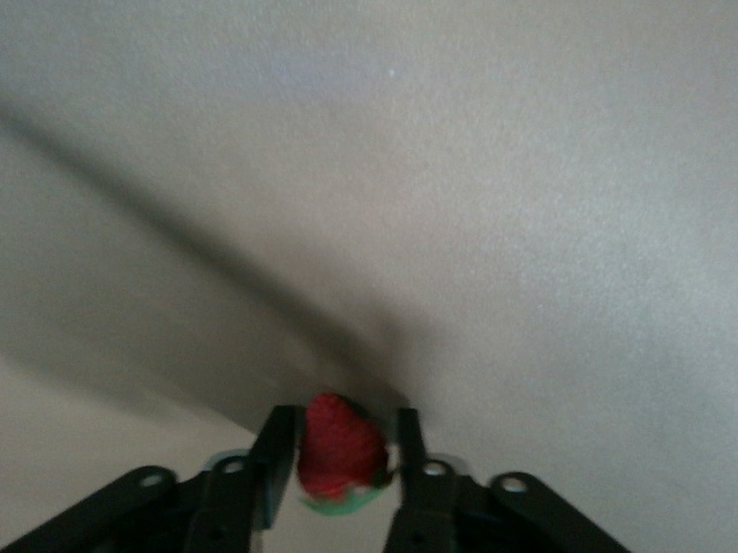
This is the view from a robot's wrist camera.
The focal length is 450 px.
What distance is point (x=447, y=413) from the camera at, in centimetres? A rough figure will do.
16 cm
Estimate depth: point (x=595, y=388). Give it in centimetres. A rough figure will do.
15 cm
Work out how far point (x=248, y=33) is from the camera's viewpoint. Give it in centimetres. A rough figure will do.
12 cm
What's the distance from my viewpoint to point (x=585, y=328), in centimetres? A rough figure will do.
15 cm
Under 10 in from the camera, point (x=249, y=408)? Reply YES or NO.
YES
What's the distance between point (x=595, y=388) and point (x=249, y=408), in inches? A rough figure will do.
5 in
